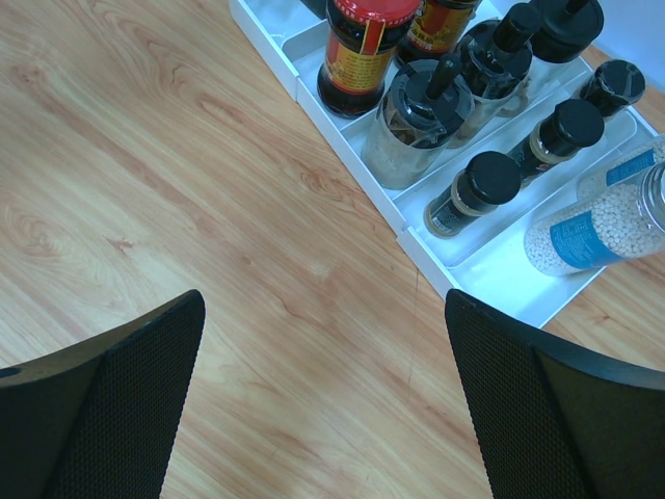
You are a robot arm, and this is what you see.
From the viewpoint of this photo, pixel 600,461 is 0.067 metres away.
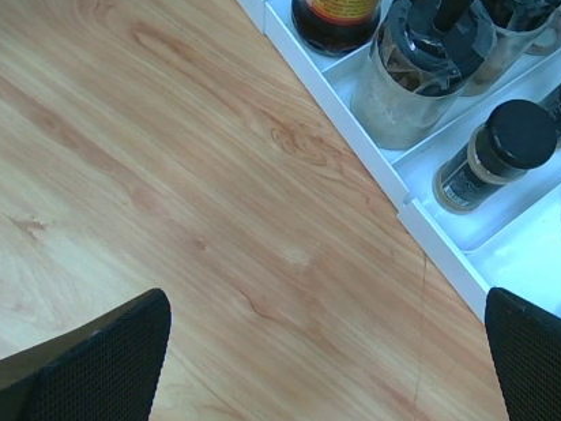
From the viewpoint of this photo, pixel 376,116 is 0.352 metres away.
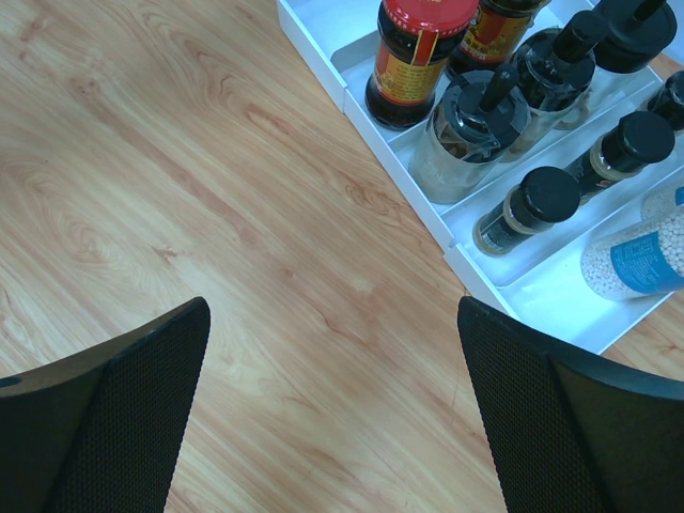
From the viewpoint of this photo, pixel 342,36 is 0.429 metres away.
